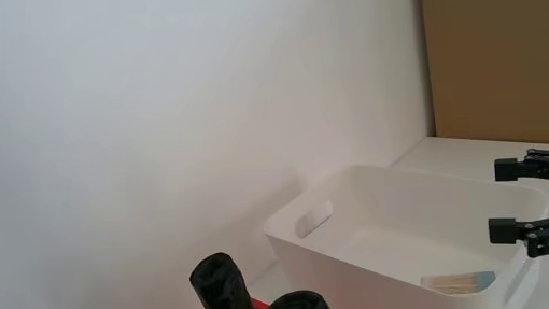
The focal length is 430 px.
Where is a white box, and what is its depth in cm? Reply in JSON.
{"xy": [360, 238], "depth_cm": 65.9}
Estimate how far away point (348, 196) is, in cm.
64.4
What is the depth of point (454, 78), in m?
0.835
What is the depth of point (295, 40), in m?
0.630
